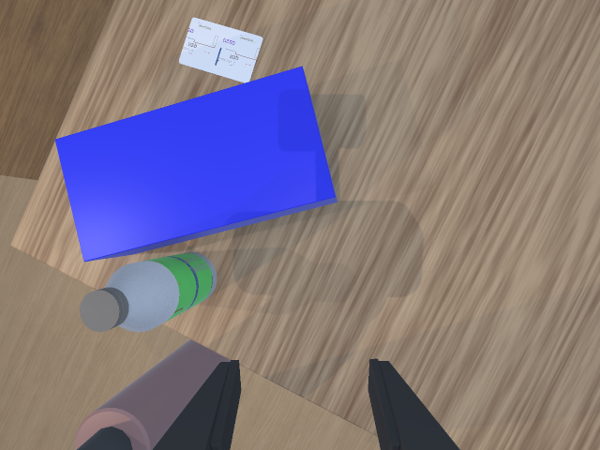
Checking: how far is the bottle @ (149, 292) from my camera right now?
[1] 8 cm
[2] 4 cm
[3] 16 cm
[4] 33 cm
=> 4
The card @ (220, 50) closer than the box @ (197, 168)?
[1] No
[2] Yes
=> 1
Is it the surface at (99, 322) or the surface at (285, 346) that's farther from the camera?
[1] the surface at (99, 322)
[2] the surface at (285, 346)
=> 2
Would you say the surface at (442, 257) or the surface at (224, 158) is farther from the camera?
[1] the surface at (442, 257)
[2] the surface at (224, 158)
=> 1
Which of these two is further from the camera: the surface at (338, 219), the surface at (1, 262)?
[1] the surface at (1, 262)
[2] the surface at (338, 219)
=> 1
If I drew a straight line from the bottle @ (149, 292) to the box @ (197, 168), how long would it be?
[1] 27 cm
[2] 12 cm
[3] 18 cm
[4] 41 cm
=> 2
I'd like to know the distance between the card @ (220, 50) and the surface at (442, 257).
[1] 55 cm
[2] 33 cm
=> 2
Find the depth of the surface at (532, 103).
[1] 74 cm
[2] 43 cm
[3] 129 cm
[4] 25 cm
=> 2
